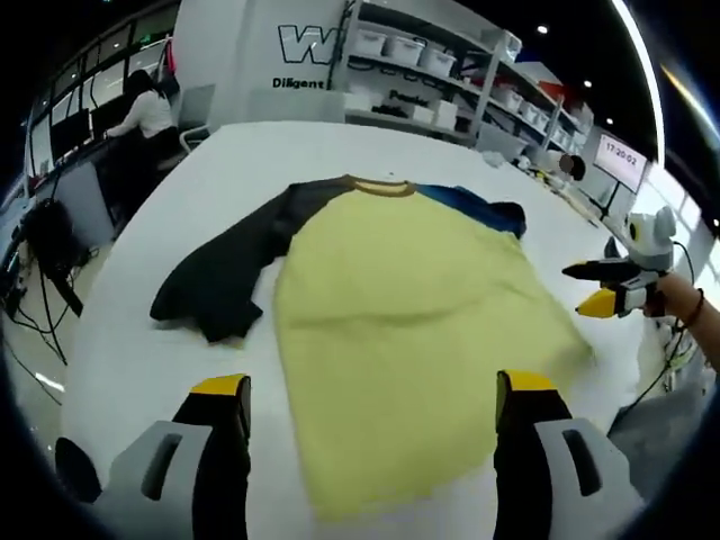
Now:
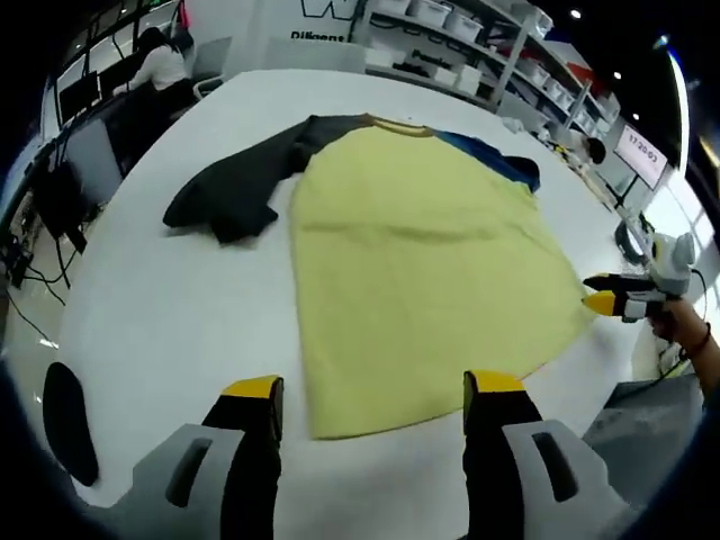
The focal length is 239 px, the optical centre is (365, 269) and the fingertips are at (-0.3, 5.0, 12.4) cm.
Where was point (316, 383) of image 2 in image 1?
[312, 466]
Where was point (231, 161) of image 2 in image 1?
[211, 250]
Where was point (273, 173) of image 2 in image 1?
[255, 262]
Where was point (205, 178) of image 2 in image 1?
[187, 272]
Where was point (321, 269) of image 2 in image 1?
[311, 370]
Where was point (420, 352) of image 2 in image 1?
[409, 437]
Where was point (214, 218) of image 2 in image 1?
[199, 315]
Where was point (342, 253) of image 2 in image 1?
[328, 349]
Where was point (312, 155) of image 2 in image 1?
[292, 236]
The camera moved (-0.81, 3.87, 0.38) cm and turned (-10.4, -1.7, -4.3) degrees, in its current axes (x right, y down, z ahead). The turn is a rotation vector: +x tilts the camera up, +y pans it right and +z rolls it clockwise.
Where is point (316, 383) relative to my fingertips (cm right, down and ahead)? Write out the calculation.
Same point in image 1: (312, 466)
Lens distortion: too large to triangulate
Depth ≈ 12.2 cm
Right of the camera ≈ -2.7 cm
Down from the camera ≈ 6.5 cm
From the fingertips = (right, down, depth) - fingertips = (-2.7, 6.5, 12.2) - (-0.3, 5.0, 12.4) = (-2.4, 1.5, -0.2) cm
Between the fingers? maybe
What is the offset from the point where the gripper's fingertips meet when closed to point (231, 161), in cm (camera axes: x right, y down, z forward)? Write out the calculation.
Same point in image 1: (211, 250)
Lens distortion: too large to triangulate
Depth ≈ 19.4 cm
Right of the camera ≈ -13.4 cm
Down from the camera ≈ -10.8 cm
From the fingertips = (right, down, depth) - fingertips = (-13.4, -10.8, 19.4) - (-0.3, 5.0, 12.4) = (-13.1, -15.8, 7.0) cm
Between the fingers? no
